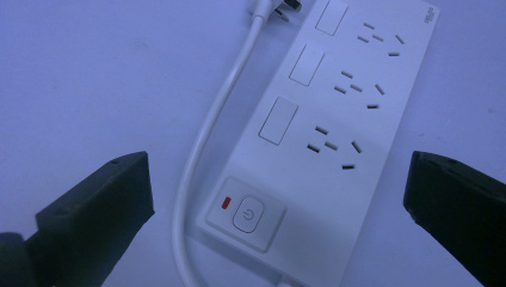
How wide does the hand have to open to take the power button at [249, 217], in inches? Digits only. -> 0.5
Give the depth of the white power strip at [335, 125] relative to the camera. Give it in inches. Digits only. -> 6.2
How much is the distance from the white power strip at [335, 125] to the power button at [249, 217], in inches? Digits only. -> 3.0
